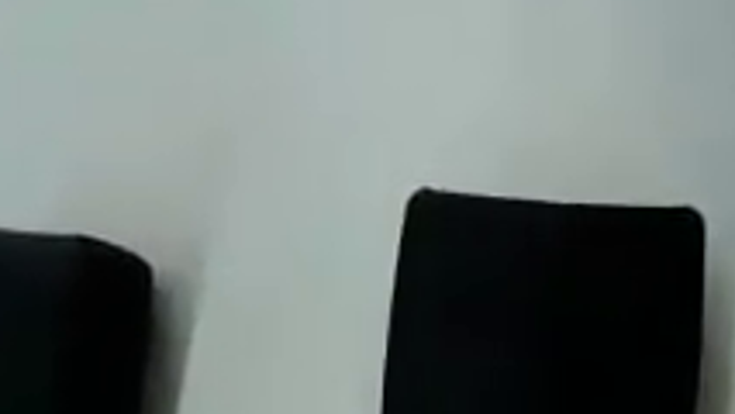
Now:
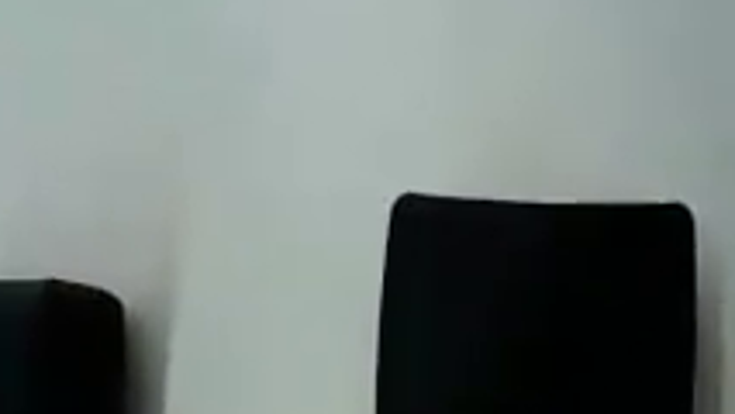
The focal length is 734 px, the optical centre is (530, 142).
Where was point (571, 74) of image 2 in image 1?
[609, 82]
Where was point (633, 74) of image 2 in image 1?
[670, 86]
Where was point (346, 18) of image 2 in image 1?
[394, 14]
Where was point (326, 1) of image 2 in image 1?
out of view
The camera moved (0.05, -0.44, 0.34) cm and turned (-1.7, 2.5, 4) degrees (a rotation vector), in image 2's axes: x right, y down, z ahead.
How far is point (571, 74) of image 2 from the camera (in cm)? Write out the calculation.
In image 1: (609, 82)
Lens distortion: small
With the camera's turn undone = (609, 82) rotated by (1.7, -2.5, -4) degrees = (572, 56)
Shift in y = 56 − 74 = -18 px
Pixels from centre = 56 − 142 = -86 px
Depth = (focal length × move down − pixels from centre × move ahead) / shift = (734 × (-0.44) − (-86) × 0.34) / (-18) = (-322.96 − (-29.24)) / (-18) = -293.72 / (-18) = 16.3 cm
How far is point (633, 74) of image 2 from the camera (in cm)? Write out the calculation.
In image 1: (670, 86)
Lens distortion: small
With the camera's turn undone = (670, 86) rotated by (1.7, -2.5, -4) degrees = (632, 56)
Shift in y = 56 − 74 = -18 px
Pixels from centre = 56 − 142 = -86 px
Depth = (focal length × move down − pixels from centre × move ahead) / shift = (734 × (-0.44) − (-86) × 0.34) / (-18) = (-322.96 − (-29.24)) / (-18) = -293.72 / (-18) = 16.3 cm
